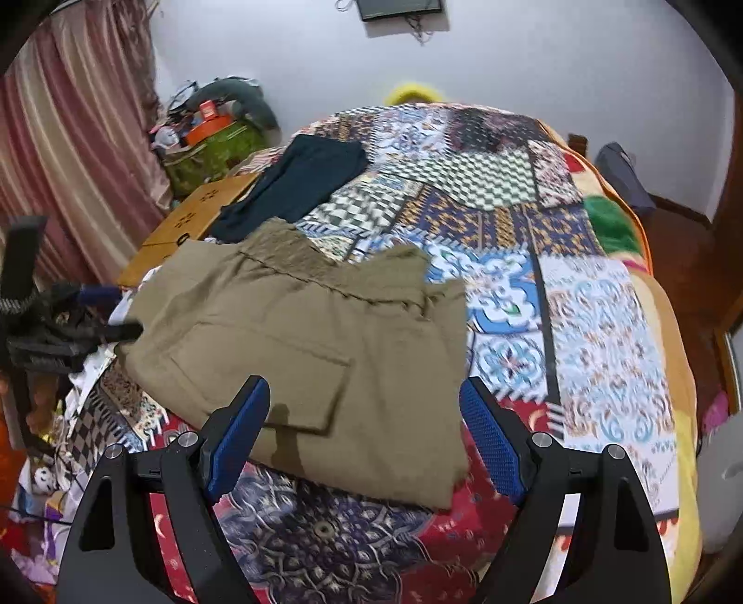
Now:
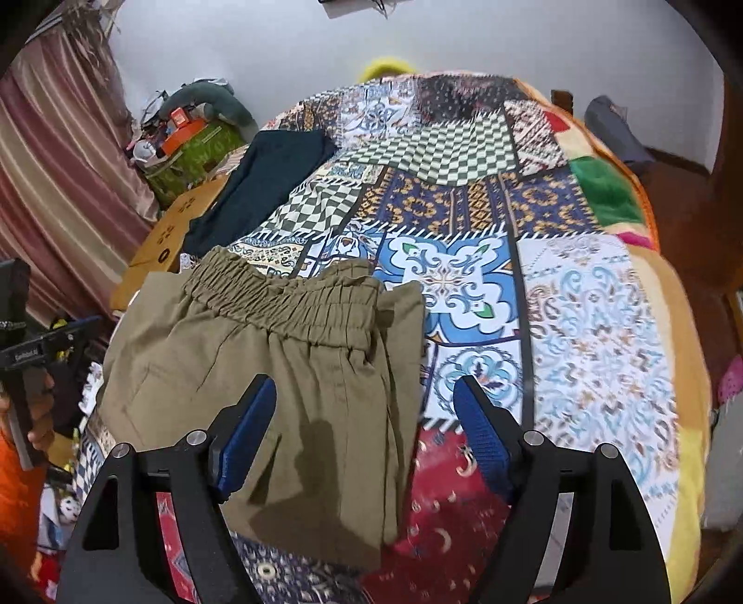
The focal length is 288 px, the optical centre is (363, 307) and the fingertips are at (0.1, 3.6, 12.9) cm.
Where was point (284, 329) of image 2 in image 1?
[345, 289]
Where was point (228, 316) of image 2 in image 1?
[288, 274]
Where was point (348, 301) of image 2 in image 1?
[405, 270]
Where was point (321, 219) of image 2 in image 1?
[367, 219]
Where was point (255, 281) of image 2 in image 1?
[312, 252]
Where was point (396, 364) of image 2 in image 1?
[448, 333]
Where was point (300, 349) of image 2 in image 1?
[362, 306]
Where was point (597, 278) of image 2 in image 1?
[603, 288]
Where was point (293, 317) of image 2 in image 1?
[353, 281]
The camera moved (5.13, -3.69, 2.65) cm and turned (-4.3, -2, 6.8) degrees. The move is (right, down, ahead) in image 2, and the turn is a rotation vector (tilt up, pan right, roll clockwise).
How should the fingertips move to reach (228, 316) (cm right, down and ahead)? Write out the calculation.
Same point in image 1: (288, 274)
Lens distortion: too large to triangulate
Depth by eye ≈ 20.4 cm
Right of the camera ≈ -10.4 cm
Down from the camera ≈ 0.6 cm
Offset = (right, down, depth) − fingertips = (-10.4, 0.6, 20.4) − (0.1, 3.6, 12.9) = (-10.5, -3.0, 7.5) cm
Is that point where the fingertips would close? no
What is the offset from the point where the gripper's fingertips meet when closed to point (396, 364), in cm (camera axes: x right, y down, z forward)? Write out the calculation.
Same point in image 1: (448, 333)
Lens distortion: small
With the camera's turn undone = (448, 333) rotated by (4.3, 2, -6.8) degrees = (460, 301)
Shift in x = 460 − 396 = 64 px
Pixels from centre = 460 − 363 = 97 px
Depth = (focal length × move right − pixels from centre × move ahead) / shift = (288 × 5.13 − 97 × 2.65) / 64 = (1477.44 − 257.05) / 64 = 1220.39 / 64 = 19.1 cm
Right of the camera = (x − centre x) × depth / focal length = (396 − 363) × 19.1 / 288 = 2.2 cm
Down from the camera = (y − centre y) × depth / focal length = (364 − 307) × 19.1 / 288 = 3.8 cm
Offset = (right, down, depth) − fingertips = (2.2, 3.8, 19.1) − (0.1, 3.6, 12.9) = (2.1, 0.2, 6.2) cm
Is that point where the fingertips would close? no
